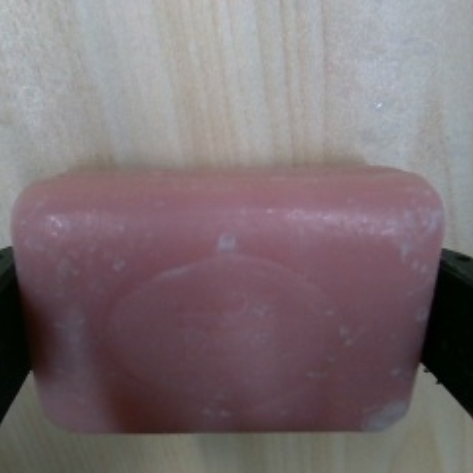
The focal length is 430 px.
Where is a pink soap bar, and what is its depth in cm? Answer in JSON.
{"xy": [227, 288], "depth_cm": 7.0}
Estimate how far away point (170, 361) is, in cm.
7.5
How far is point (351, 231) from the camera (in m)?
0.067
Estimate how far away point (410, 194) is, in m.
0.068
